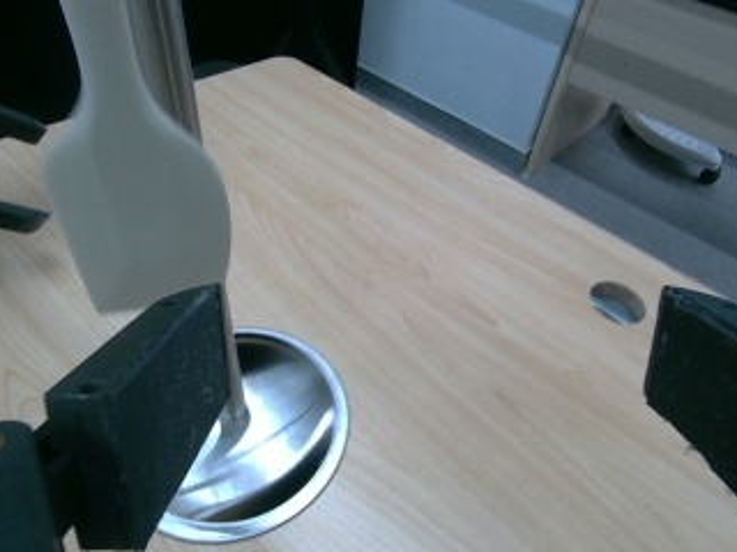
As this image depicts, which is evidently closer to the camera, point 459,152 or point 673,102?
point 459,152

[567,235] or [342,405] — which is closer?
[342,405]

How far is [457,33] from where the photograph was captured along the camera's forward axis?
151.0 cm

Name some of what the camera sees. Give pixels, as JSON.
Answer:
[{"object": "blade", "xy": [134, 208]}]

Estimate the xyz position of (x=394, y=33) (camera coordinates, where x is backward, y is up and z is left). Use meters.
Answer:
(-1.669, 0.815, -0.091)

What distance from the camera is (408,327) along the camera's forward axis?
1.288 feet

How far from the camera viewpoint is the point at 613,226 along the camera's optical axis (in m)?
1.422

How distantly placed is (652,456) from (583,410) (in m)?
0.052

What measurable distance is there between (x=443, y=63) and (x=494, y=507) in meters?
1.541

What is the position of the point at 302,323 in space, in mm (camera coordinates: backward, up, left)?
(-388, -36, 50)

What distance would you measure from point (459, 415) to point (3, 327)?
1.073 feet

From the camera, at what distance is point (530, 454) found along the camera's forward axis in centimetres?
32.7

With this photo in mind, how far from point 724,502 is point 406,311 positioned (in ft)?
0.820

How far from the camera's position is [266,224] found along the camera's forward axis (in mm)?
463

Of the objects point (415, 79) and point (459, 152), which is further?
point (415, 79)

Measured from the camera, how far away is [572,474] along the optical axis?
31.9cm

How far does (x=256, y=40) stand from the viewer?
5.901 feet

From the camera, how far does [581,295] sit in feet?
1.410
